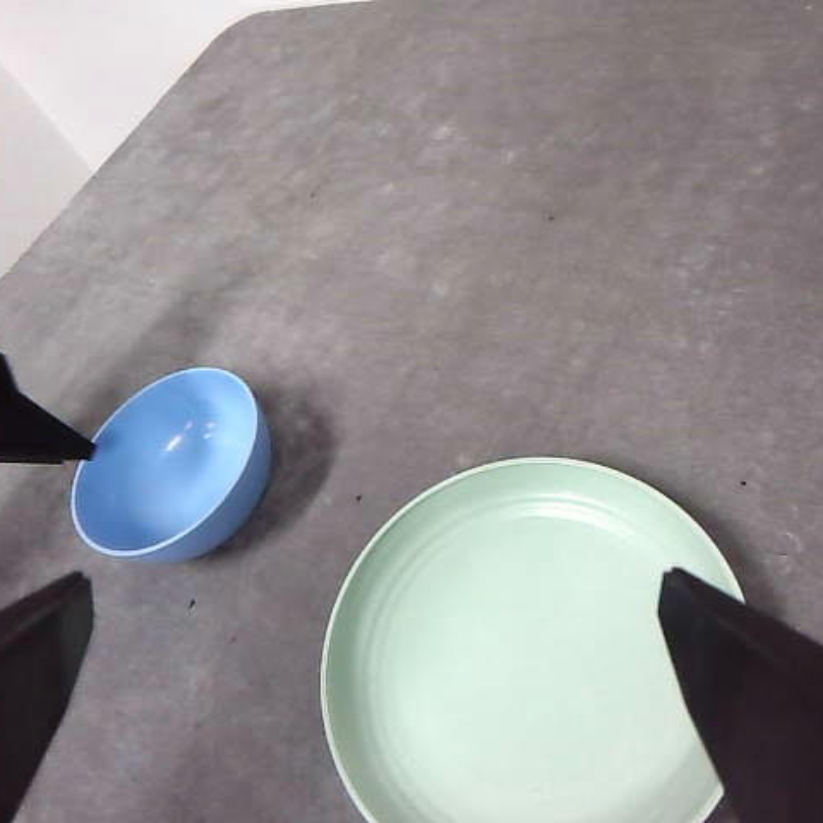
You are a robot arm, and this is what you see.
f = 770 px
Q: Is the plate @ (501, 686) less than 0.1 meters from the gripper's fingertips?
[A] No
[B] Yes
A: [A]
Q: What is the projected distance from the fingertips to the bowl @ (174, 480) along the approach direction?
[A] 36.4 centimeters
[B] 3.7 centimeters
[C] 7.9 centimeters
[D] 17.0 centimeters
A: [A]
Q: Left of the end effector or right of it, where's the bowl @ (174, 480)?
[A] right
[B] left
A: [B]
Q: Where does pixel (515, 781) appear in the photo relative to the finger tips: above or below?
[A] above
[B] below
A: [B]
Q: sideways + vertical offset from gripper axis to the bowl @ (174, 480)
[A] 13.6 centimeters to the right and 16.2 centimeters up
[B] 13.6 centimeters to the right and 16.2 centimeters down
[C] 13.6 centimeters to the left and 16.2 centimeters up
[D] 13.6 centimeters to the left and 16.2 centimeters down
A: [D]
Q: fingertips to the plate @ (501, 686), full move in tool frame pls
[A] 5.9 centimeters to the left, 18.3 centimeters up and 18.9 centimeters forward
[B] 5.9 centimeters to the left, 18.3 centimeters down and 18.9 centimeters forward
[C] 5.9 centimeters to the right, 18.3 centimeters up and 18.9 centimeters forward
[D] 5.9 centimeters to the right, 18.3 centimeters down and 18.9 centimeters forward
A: [D]
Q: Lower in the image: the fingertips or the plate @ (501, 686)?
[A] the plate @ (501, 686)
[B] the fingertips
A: [A]
